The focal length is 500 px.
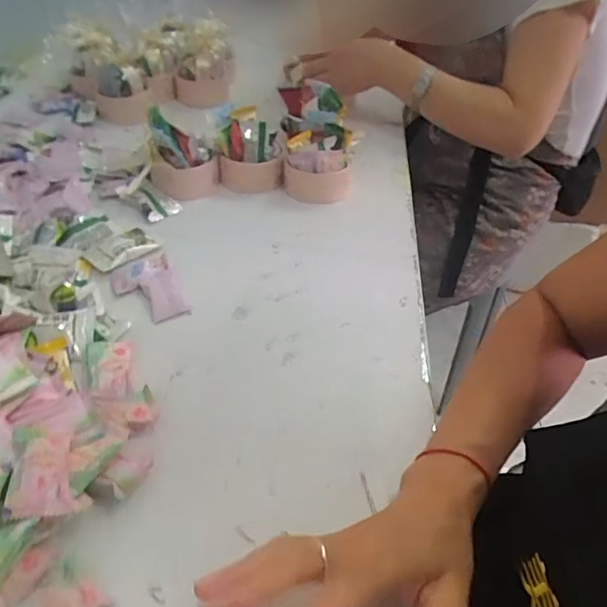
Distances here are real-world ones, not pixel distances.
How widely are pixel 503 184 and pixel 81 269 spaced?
70.2 centimetres

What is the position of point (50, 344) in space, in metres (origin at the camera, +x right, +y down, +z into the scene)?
(-0.214, 0.034, 0.422)

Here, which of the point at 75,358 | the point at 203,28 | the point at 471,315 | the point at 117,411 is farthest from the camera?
the point at 471,315

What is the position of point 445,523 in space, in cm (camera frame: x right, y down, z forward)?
(8.0, 12.4, 28.0)

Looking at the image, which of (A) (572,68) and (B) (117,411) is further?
(A) (572,68)

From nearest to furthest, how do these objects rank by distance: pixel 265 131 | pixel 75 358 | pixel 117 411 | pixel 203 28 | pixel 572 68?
pixel 117 411 → pixel 75 358 → pixel 265 131 → pixel 572 68 → pixel 203 28

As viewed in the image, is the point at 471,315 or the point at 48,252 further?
the point at 471,315

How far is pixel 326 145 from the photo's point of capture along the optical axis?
593mm

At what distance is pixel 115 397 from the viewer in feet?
1.29

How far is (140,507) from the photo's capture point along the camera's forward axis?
33.2 centimetres

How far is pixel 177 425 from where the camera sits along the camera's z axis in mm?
382

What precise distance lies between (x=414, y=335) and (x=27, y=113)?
69.9 centimetres

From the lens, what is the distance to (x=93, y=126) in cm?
74.1

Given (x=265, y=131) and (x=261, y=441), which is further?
(x=265, y=131)

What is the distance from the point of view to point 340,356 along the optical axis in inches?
17.49

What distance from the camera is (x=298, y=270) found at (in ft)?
1.73

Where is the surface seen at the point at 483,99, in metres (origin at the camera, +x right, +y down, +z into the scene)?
(0.243, -0.274, 0.672)

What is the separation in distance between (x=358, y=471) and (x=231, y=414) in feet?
0.36

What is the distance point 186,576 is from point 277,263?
1.015ft

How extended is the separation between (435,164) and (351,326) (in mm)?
553

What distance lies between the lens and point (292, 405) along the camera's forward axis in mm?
407

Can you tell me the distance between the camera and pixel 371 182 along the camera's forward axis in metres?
0.67

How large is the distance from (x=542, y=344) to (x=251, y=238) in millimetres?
316
